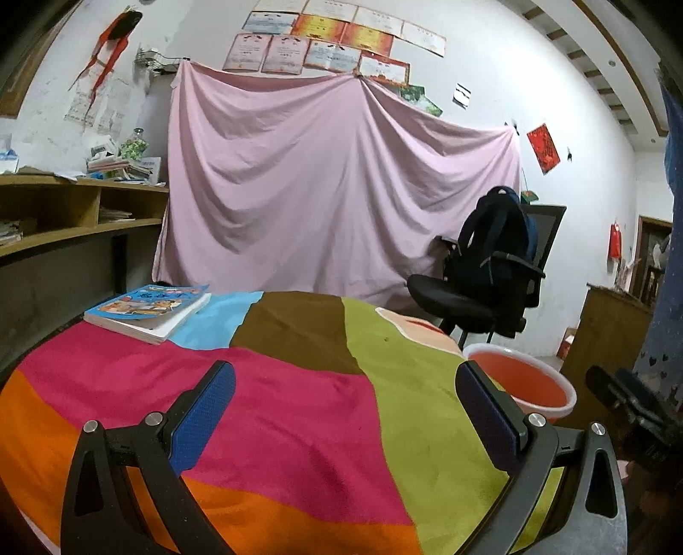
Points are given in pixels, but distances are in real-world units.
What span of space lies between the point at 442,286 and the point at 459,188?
571 millimetres

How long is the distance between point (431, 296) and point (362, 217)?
19.82 inches

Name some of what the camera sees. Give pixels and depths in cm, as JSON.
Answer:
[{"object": "pink sheet", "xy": [333, 205], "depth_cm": 114.0}, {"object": "backpack", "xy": [491, 273], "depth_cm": 80.9}, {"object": "multicoloured tablecloth", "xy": [299, 406], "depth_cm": 19.8}, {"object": "blue book", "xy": [147, 305], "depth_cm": 29.0}]

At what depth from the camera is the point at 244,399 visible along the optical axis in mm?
187

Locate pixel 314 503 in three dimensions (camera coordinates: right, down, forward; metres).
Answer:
(-0.016, 0.122, 0.110)

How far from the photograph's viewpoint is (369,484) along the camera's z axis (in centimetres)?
13.2

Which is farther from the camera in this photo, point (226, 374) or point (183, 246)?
point (183, 246)

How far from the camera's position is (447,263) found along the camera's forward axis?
1.084 metres

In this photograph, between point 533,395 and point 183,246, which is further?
point 183,246

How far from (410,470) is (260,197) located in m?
1.106

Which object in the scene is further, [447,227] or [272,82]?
[447,227]

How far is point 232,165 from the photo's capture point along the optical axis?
95.9cm

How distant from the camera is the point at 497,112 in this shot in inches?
45.09

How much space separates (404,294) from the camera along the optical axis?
1294mm

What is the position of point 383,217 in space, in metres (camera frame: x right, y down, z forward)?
(0.189, -0.329, 1.184)

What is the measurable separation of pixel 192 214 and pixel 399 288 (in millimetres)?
1036

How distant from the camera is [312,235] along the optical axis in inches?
45.45

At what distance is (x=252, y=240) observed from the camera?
1092 mm
